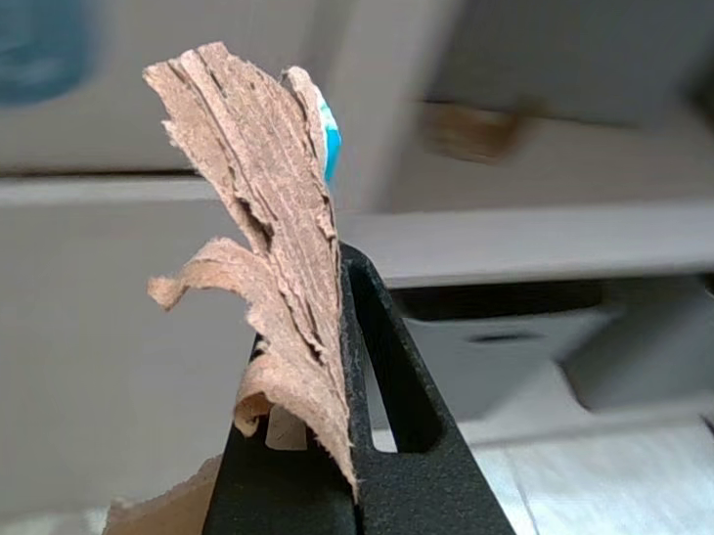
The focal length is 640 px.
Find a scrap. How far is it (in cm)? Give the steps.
Position in the image: (468, 131)
Opposite edges: (420, 131), (522, 135)
Apparent span = sqrt((522 - 420)^2 + (135 - 131)^2) = 102 px
Actual span ≈ 10.2 cm
Distance = focal length * actual span / apparent span = 640 * 10.2 / 102 = 64.0 cm
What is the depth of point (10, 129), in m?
0.327
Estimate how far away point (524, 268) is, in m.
0.537
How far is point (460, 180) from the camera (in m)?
0.582
